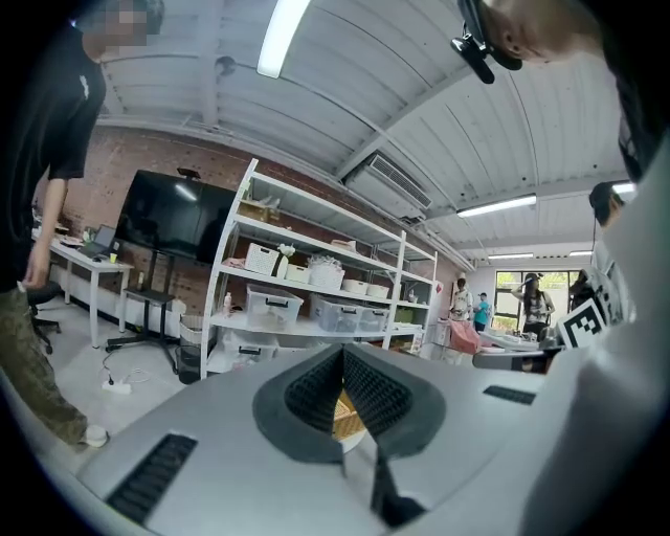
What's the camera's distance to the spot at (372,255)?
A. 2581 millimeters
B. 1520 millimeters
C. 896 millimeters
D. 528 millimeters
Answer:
A. 2581 millimeters
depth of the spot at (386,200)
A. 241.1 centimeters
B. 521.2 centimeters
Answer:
A. 241.1 centimeters
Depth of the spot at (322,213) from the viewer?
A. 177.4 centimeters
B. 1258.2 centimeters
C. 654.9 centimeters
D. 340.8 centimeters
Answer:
A. 177.4 centimeters
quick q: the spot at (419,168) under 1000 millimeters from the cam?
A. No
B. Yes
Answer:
A. No
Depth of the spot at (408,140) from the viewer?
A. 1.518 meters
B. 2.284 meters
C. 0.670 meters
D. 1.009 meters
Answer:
A. 1.518 meters
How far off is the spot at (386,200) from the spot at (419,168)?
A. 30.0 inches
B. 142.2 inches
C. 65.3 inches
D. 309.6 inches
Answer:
A. 30.0 inches
